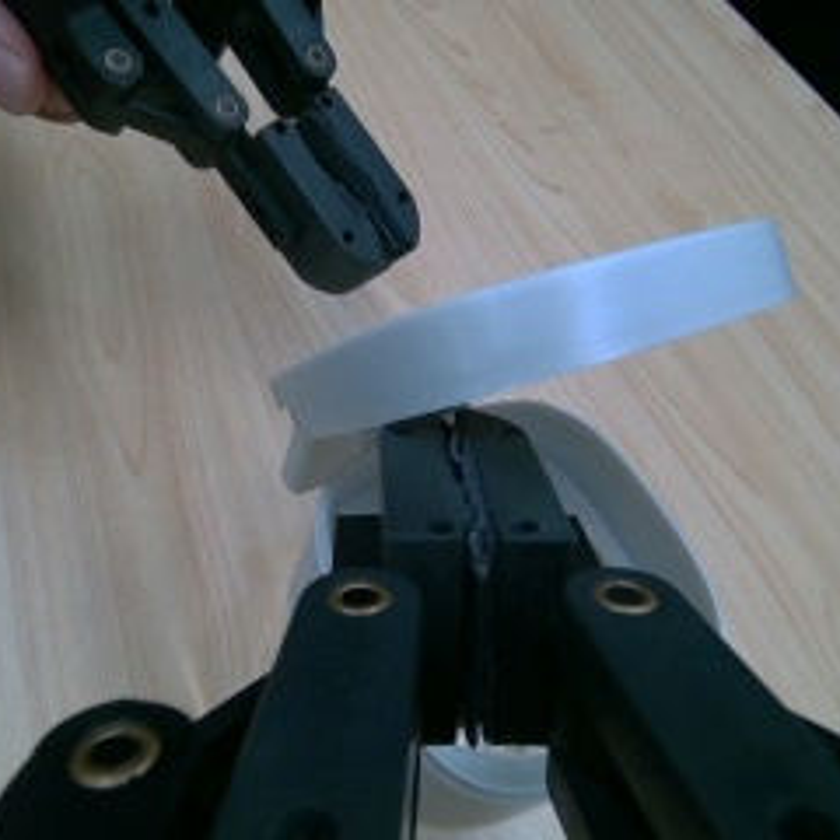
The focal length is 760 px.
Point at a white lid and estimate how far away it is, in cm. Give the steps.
Pixel: (568, 320)
Edges: (503, 284), (540, 378)
Span in the image = √((540 - 503)² + (378 - 284)²) = 101 px
Actual span ≈ 1.1 cm
Depth = focal length · actual span / span in the image = 760 · 1.1 / 101 = 8.3 cm
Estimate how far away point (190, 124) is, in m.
0.166
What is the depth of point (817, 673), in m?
0.268
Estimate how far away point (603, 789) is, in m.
0.067
